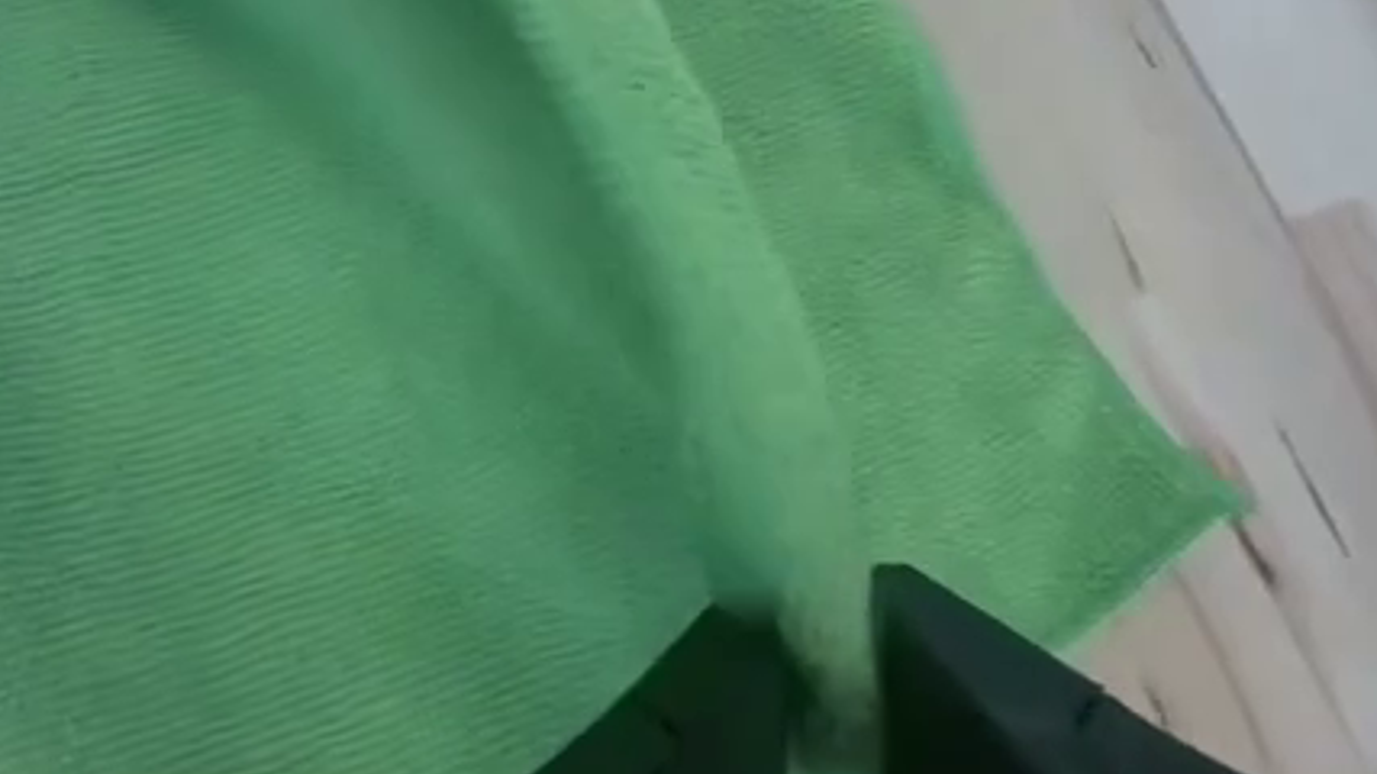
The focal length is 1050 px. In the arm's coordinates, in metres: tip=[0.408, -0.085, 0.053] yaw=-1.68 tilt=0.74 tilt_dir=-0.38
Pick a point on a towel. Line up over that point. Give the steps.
Towel: pixel (801, 604)
Spot straight below the gripper: (704, 666)
Gap right in the image ≈ -0.008 m (measured parallel to the ground, though from here the point appears right of the landing spot)
Gap up in the image ≈ -0.003 m
Image right, in the arm's axes = (cos(yaw), sin(yaw)) = (cos(-1.68), sin(-1.68)) = (-0.109, -0.994)
Image up, in the arm's axes = (-sin(yaw), cos(yaw)) = (0.994, -0.109)
Move = gap right * image right + gap up * image up = -0.008 * (-0.109, -0.994) + (-0.003) * (0.994, -0.109) = (-0.002, 0.008) m
Target = tip + move = (0.408, -0.085) + (-0.002, 0.008) = (0.406, -0.077) m
Distance to move = sqrt((-0.002)^2 + 0.008^2) = 0.008 m
Lined up to begin with (within 0.02 m)? 0.008 < 0.02, so yes
